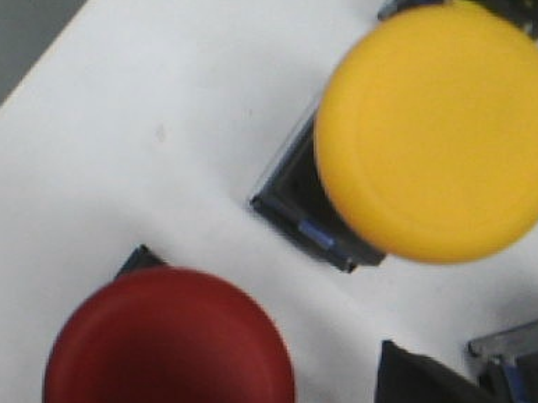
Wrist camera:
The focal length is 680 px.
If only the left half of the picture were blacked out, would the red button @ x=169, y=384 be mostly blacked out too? yes
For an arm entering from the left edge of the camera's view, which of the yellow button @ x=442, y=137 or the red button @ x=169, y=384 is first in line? the red button
